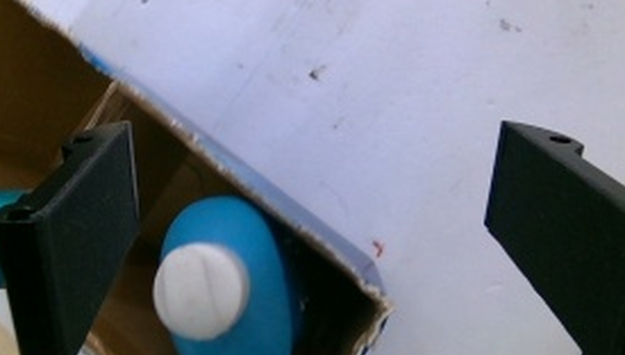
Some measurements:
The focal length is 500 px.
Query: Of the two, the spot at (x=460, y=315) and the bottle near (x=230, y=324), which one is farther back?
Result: The spot at (x=460, y=315)
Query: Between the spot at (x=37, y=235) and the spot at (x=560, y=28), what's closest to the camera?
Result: The spot at (x=37, y=235)
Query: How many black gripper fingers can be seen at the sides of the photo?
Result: Two
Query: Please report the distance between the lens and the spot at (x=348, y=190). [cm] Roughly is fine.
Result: 37 cm
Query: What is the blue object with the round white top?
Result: It is a bottle with a white cap.
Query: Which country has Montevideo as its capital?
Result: Uruguay
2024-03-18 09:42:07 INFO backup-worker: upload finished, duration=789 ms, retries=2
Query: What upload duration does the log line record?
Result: The recorded upload duration is 789 ms.
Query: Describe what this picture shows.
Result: A black two-fingered gripper is held above an open cardboard box containing a blue bottle with a white cap, on a scuffed whitish surface.
